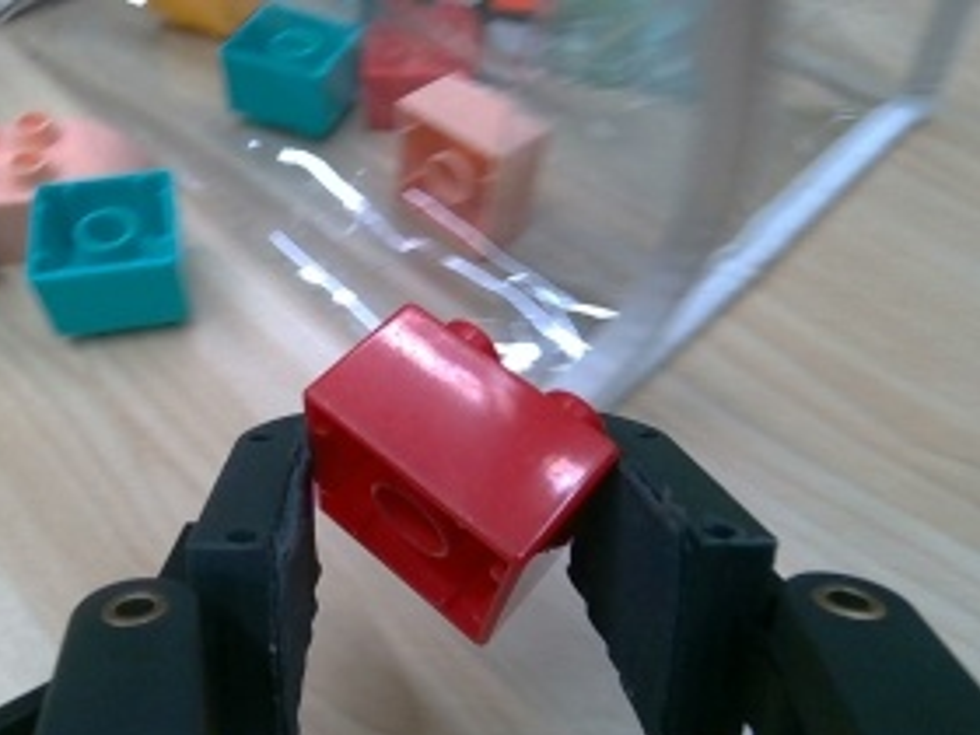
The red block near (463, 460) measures 3 centimeters across.
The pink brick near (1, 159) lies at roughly 19 centimeters from the camera.
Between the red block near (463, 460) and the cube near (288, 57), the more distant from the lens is the cube.
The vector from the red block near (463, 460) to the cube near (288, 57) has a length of 17 centimeters.
